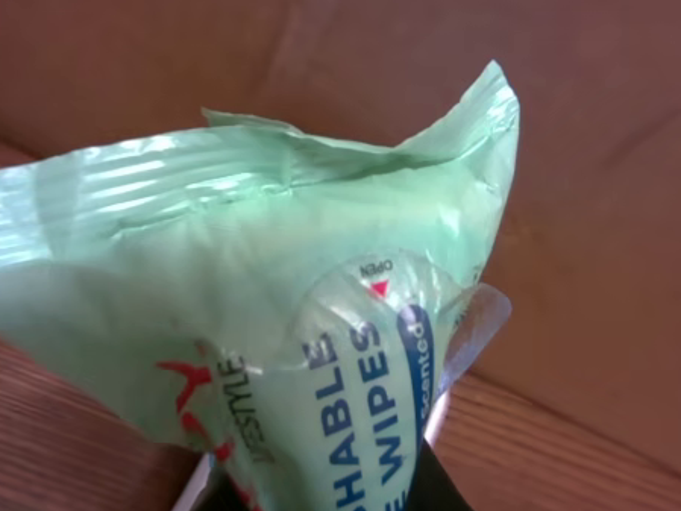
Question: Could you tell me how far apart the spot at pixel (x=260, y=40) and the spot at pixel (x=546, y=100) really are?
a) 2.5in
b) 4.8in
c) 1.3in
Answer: b) 4.8in

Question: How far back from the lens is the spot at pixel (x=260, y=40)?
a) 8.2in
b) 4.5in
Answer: a) 8.2in

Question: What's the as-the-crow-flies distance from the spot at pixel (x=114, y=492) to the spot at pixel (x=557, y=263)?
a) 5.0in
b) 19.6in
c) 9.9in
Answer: c) 9.9in

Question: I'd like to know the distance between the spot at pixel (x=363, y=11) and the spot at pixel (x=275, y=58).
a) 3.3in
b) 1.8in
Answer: b) 1.8in

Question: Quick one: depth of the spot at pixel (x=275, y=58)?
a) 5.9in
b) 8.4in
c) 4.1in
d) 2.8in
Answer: b) 8.4in

